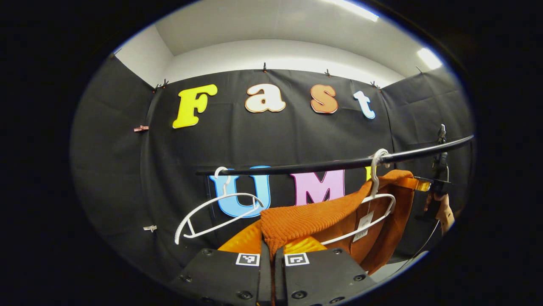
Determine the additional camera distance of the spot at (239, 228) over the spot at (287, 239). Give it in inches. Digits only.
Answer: 21.3
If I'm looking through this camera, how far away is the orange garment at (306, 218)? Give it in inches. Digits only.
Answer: 4.6
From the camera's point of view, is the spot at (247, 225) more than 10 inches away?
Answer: yep
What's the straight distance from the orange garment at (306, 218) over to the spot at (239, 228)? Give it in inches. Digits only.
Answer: 26.4
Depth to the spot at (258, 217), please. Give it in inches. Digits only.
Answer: 25.3
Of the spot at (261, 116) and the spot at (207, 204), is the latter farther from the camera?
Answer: nope
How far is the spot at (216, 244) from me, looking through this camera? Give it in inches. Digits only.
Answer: 23.9
